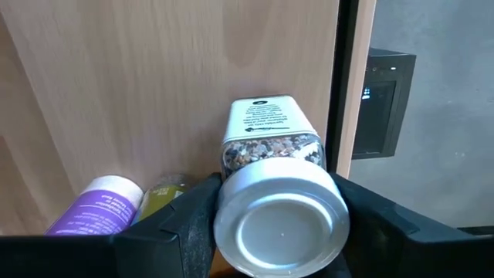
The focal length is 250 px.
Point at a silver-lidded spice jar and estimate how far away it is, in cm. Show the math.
Position in the image: (282, 221)
Edge pixels: (222, 186), (336, 186)
Size in the image = 336 − 222 = 114 px
True size ≈ 3.7 cm
Depth = focal length × true size / size in the image = 250 × 3.7 / 114 = 8.1 cm
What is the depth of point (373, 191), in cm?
127.0
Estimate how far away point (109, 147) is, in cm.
17.6
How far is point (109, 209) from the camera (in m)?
0.157
